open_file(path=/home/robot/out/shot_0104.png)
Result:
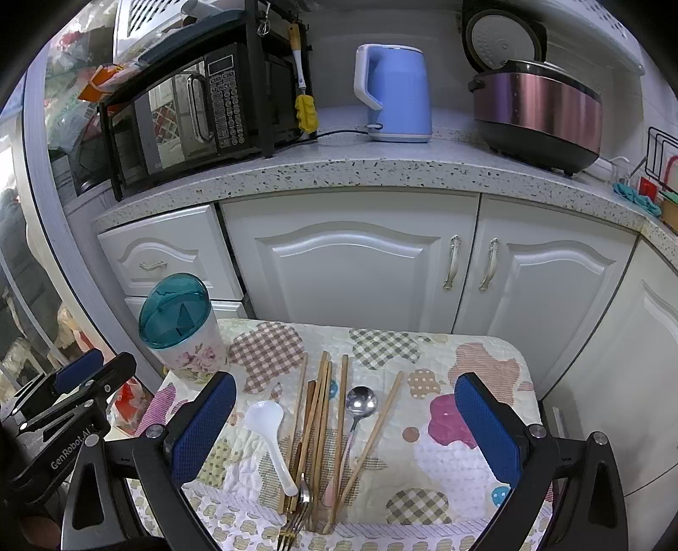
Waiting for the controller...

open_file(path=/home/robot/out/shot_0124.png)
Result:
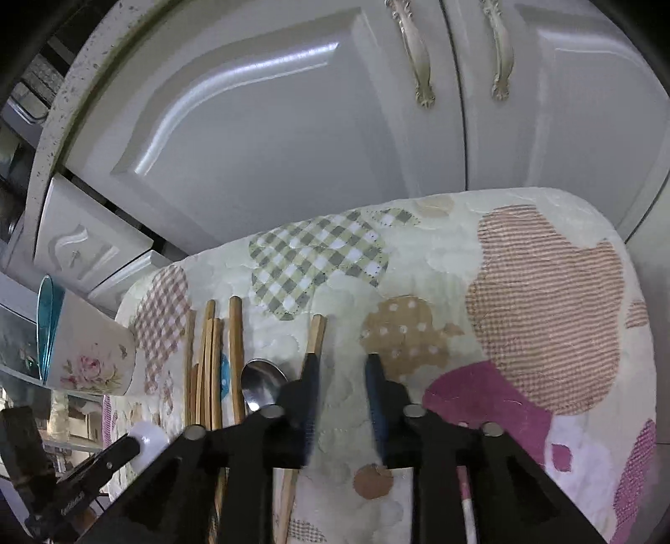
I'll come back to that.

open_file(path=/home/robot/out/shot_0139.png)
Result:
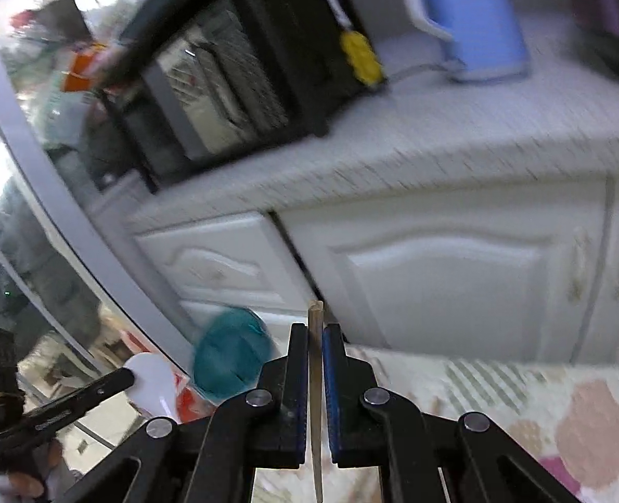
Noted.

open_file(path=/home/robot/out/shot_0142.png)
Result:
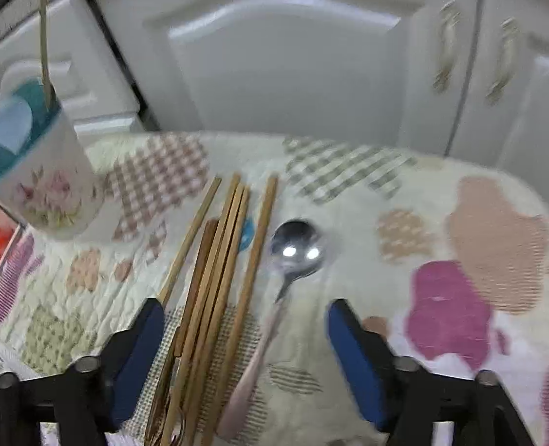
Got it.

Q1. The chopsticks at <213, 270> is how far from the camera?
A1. 21.7 centimetres

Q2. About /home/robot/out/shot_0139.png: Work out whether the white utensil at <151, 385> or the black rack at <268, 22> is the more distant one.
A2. the black rack

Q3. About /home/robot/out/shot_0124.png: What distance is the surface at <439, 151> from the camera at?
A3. 21.9 centimetres

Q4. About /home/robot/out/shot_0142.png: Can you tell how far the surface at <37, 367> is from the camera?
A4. 18.3 centimetres

